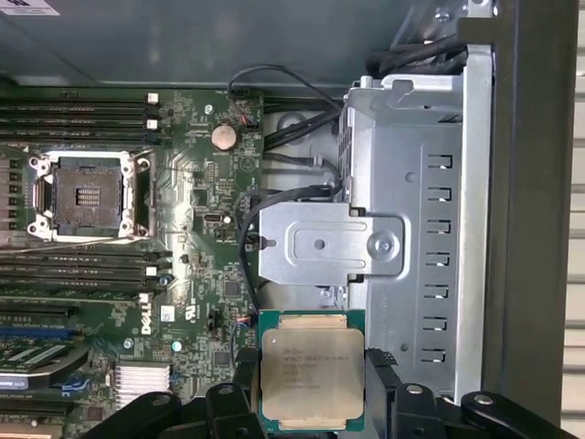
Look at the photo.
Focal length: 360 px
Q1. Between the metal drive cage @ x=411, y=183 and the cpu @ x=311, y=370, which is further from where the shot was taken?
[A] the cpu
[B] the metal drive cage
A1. B

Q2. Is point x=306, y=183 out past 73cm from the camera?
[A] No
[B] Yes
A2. A

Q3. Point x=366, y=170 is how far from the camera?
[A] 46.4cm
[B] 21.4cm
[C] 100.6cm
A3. B

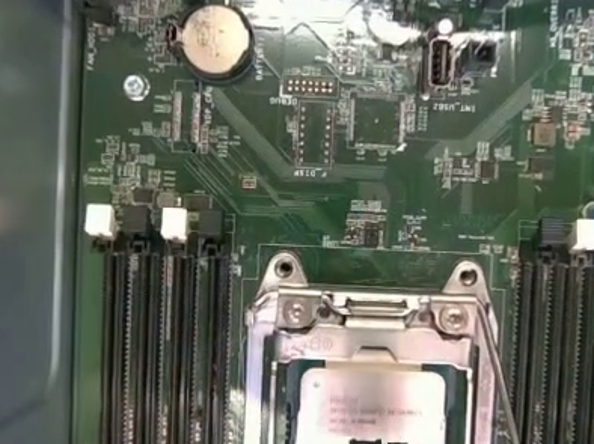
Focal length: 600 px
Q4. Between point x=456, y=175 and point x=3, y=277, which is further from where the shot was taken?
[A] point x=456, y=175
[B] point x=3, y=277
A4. A

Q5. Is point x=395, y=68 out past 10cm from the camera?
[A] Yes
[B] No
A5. A

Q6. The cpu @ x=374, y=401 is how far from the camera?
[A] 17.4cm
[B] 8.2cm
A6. A

